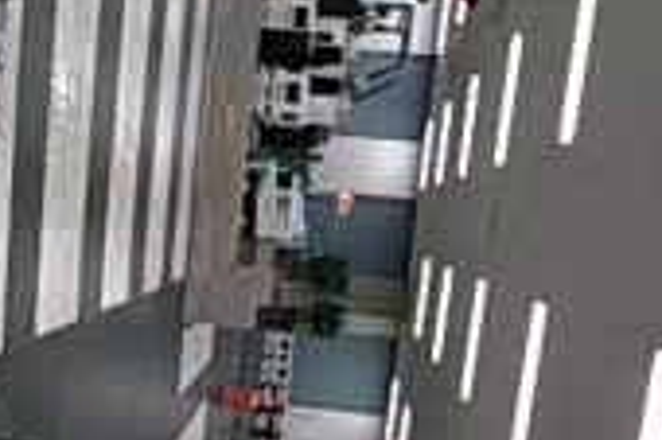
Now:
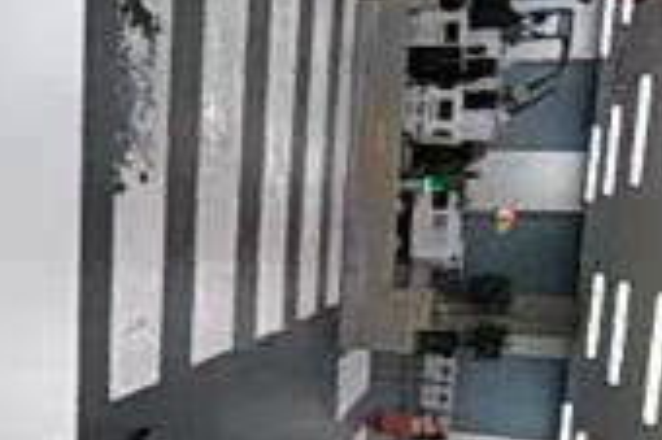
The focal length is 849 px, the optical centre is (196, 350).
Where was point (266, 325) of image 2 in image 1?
[111, 297]
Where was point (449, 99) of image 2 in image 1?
[296, 83]
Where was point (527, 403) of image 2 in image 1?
[360, 378]
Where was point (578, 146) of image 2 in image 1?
[413, 136]
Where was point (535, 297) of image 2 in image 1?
[368, 279]
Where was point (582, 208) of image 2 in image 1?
[415, 196]
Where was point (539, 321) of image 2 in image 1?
[372, 301]
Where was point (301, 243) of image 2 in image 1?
[149, 217]
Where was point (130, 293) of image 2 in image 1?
out of view
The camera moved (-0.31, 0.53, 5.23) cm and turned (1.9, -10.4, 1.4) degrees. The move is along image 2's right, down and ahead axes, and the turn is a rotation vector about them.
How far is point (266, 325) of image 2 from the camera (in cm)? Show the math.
Match in image 1: (111, 297)
Lens distortion: small
With the camera's turn undone = (111, 297) rotated by (-1.9, 10.4, -1.4) degrees = (265, 326)
Parallax in x = 265 − 266 = -1 px, too small to triangulate
Depth by eye ≈ 429.8 cm
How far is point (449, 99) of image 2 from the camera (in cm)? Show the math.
Match in image 1: (296, 83)
Lens distortion: small
With the camera's turn undone = (296, 83) rotated by (-1.9, 10.4, -1.4) degrees = (449, 100)
Parallax in y = 100 − 99 = 1 px, too small to triangulate
Depth by eye ≈ 868.1 cm
